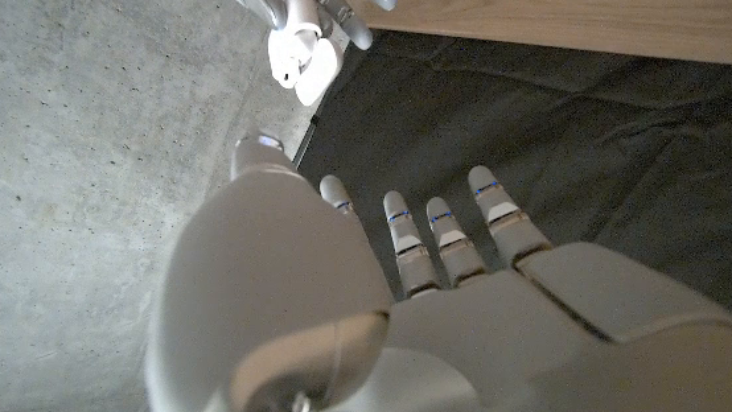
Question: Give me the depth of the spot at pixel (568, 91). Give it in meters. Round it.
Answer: ~0.42 meters

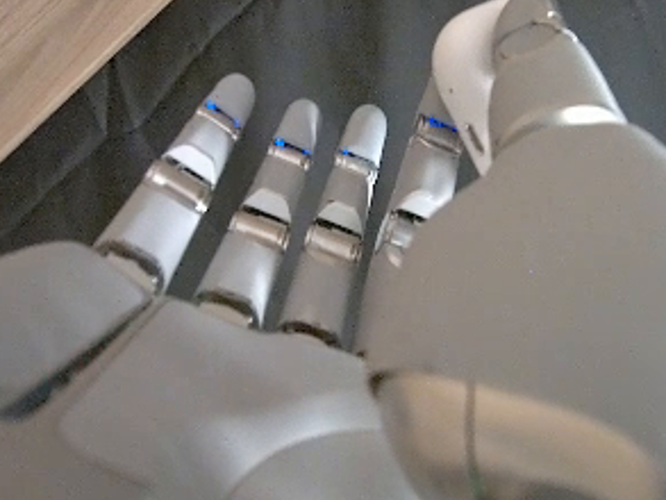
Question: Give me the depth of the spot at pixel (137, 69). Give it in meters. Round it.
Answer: ~0.49 meters

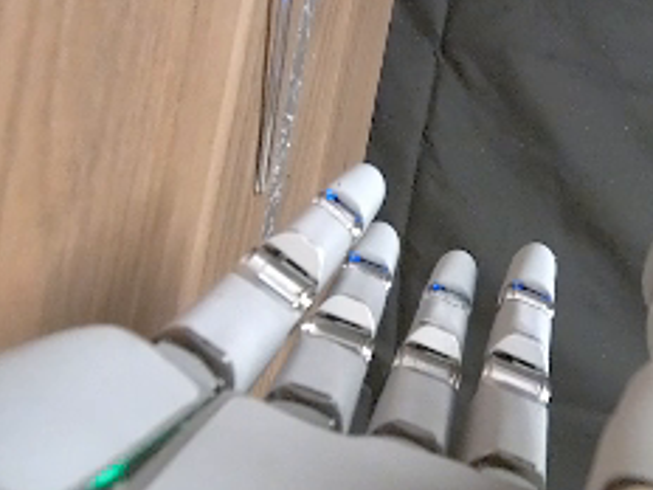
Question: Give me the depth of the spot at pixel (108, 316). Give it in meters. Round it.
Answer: ~0.19 meters

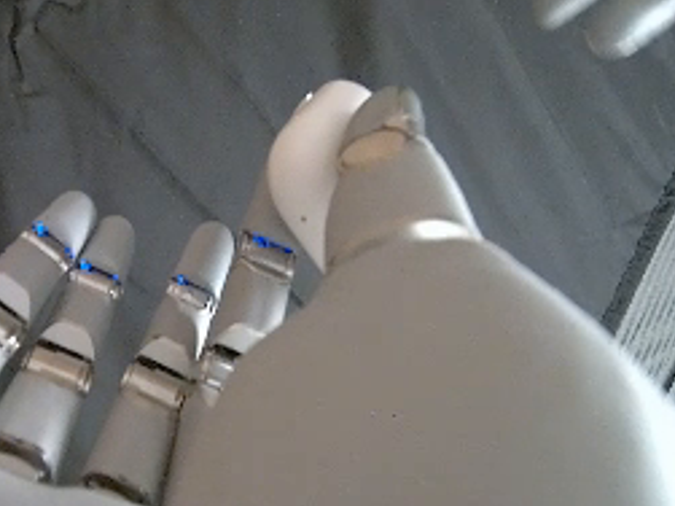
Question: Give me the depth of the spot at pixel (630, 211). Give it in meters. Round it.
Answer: ~0.92 meters

